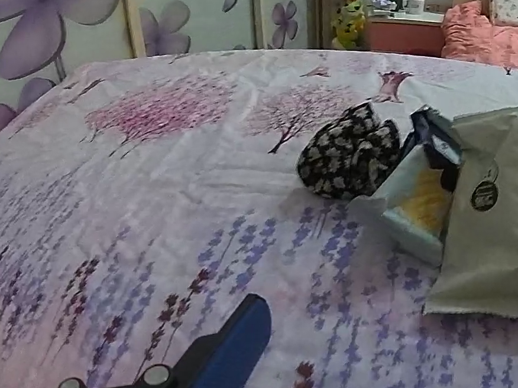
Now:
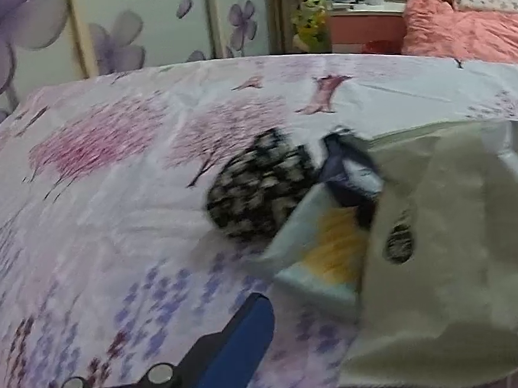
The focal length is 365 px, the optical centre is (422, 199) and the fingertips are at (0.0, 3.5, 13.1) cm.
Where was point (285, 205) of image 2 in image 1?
[378, 166]
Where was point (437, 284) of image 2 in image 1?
[516, 226]
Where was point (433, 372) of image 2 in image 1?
[507, 304]
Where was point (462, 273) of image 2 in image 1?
out of view
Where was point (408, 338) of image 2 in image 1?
[489, 271]
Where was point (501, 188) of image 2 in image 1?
out of view
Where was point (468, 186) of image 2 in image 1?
out of view
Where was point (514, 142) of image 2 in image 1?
out of view
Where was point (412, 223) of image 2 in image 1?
[495, 179]
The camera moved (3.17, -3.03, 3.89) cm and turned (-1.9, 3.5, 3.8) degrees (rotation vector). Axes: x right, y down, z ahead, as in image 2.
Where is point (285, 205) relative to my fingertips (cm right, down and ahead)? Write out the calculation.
In image 1: (378, 166)
Lens distortion: too large to triangulate
Depth by eye ≈ 19.5 cm
Right of the camera ≈ -7.7 cm
Down from the camera ≈ 0.4 cm
From the fingertips = (right, down, depth) − fingertips = (-7.7, 0.4, 19.5) − (0.0, 3.5, 13.1) = (-7.7, -3.1, 6.4) cm
Between the fingers? no
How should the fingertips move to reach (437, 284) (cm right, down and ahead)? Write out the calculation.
In image 1: (516, 226)
Lens distortion: small
Without the rotation = (516, 226) rotated by (1.9, -3.5, -3.8) degrees = (494, 208)
Parallax in y = 208 − 284 = -76 px
Pixels from centre = 208 − 199 = 9 px
Depth = (focal length × move down − pixels from centre × move ahead) ÷ parallax = (365 × (-3.03) − 9 × 3.89) ÷ (-76) = (-1105.95 − 35.01) ÷ (-76) = -1140.96 ÷ (-76) = 15.0 cm
Right of the camera = (x − centre x) × depth ÷ focal length = (437 − 422) × 15.0 ÷ 365 = 0.6 cm
Down from the camera = (y − centre y) × depth ÷ focal length = (284 − 199) × 15.0 ÷ 365 = 3.5 cm
From the fingertips = (right, down, depth) − fingertips = (0.6, 3.5, 15.0) − (0.0, 3.5, 13.1) = (0.6, 0.0, 1.9) cm
Between the fingers? no
